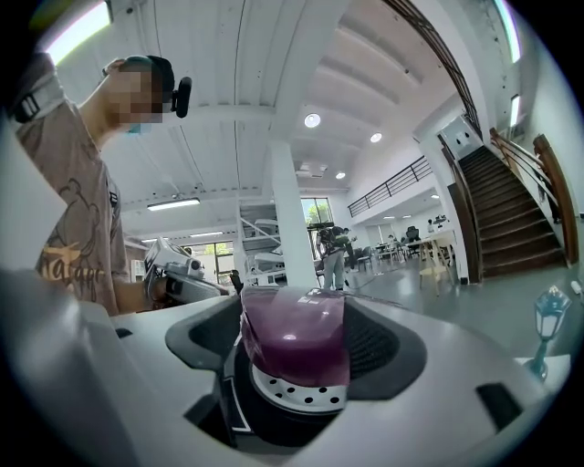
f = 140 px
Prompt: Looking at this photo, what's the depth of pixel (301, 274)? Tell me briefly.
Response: The range from the camera to pixel (301, 274) is 1.34m.

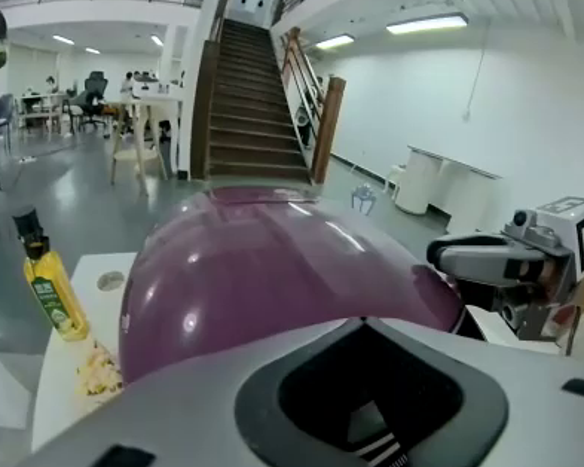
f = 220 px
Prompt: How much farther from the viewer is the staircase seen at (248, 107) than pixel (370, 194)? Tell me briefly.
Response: How much farther the staircase seen at (248, 107) is than pixel (370, 194) from the camera: 2.45m.

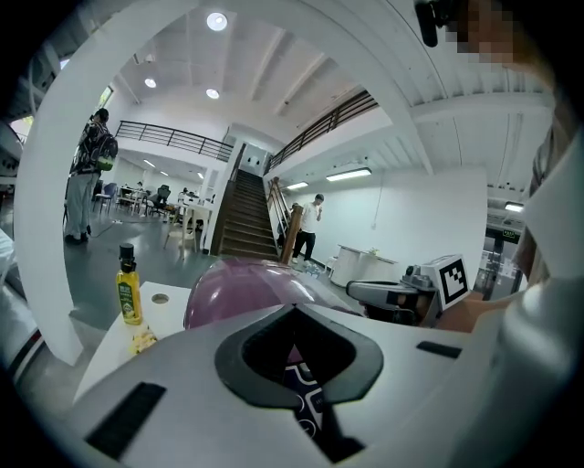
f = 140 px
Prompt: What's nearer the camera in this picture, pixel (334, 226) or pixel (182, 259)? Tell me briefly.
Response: Looking at pixel (334, 226) and pixel (182, 259), what sits nearer the lens is pixel (182, 259).

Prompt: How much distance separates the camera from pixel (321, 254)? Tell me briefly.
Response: Along the camera's viewing axis, pixel (321, 254) is 3.75m out.

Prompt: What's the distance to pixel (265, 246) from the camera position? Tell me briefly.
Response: Measured from the camera, pixel (265, 246) is 3.02m away.

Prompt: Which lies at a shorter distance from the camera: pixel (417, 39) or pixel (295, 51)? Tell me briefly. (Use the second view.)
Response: Between pixel (295, 51) and pixel (417, 39), the nearer to the camera turns out to be pixel (417, 39).

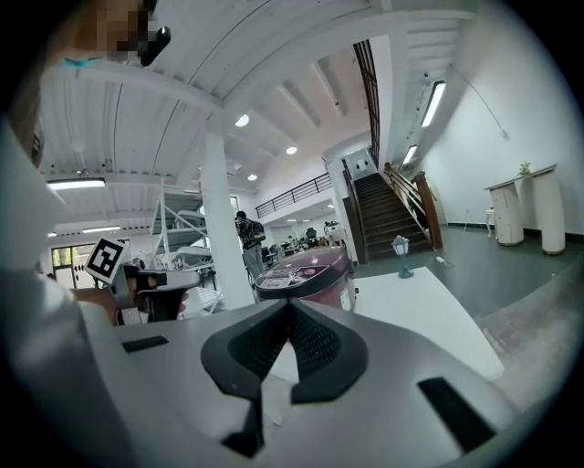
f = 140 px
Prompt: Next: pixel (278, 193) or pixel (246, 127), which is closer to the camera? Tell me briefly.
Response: Of pixel (278, 193) and pixel (246, 127), the one in front from the camera's view is pixel (246, 127).

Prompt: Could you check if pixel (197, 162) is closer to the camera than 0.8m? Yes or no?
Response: no

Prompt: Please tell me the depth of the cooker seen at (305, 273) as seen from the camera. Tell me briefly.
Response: In this image, the depth of the cooker seen at (305, 273) is roughly 0.31m.

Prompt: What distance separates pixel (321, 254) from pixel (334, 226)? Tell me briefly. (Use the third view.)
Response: Taking depth into account, pixel (321, 254) and pixel (334, 226) are 0.83m apart.

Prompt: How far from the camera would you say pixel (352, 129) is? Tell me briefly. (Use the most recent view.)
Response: Pixel (352, 129) sits 5.59m from the camera.

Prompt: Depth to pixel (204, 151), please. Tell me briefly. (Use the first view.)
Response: Pixel (204, 151) appears at a camera distance of 1.77m.

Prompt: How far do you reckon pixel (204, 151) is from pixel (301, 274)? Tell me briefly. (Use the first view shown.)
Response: The 3D distance between pixel (204, 151) and pixel (301, 274) comes to 2.25m.

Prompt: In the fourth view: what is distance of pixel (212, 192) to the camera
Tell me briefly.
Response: Looking through the camera, pixel (212, 192) is about 1.37m away.

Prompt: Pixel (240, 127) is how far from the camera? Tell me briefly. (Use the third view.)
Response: Pixel (240, 127) appears at a camera distance of 5.42m.

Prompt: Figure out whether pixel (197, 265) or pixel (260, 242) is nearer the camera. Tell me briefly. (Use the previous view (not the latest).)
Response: Out of pixel (260, 242) and pixel (197, 265), closest to the camera is pixel (197, 265).

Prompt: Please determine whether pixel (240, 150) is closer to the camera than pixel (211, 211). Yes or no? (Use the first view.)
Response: yes

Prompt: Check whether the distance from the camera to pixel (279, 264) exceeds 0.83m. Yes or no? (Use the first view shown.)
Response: yes

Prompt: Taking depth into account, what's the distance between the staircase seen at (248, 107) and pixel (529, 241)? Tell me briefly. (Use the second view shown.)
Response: The real-world distance between the staircase seen at (248, 107) and pixel (529, 241) is approximately 3.52m.

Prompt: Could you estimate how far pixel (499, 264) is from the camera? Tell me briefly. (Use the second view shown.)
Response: The depth of pixel (499, 264) is 0.13m.

